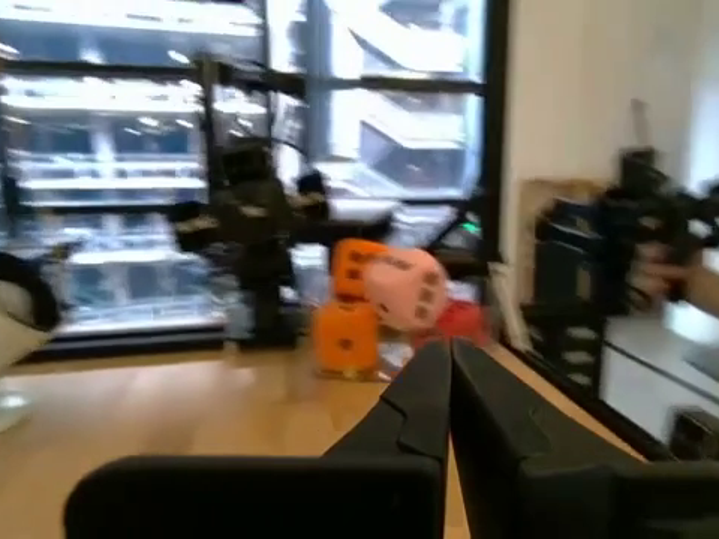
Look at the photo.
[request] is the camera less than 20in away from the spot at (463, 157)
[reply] no
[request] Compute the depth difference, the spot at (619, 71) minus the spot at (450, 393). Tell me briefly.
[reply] The spot at (619, 71) is 78.7in farther back.
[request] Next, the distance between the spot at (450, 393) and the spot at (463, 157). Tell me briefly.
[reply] Looks like 28.3in.
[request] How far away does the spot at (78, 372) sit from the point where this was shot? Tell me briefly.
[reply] Its depth is about 21.3in.
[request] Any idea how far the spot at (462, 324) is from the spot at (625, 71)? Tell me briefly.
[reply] 81.8in
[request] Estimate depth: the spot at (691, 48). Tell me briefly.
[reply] The camera is 83.7in from the spot at (691, 48).
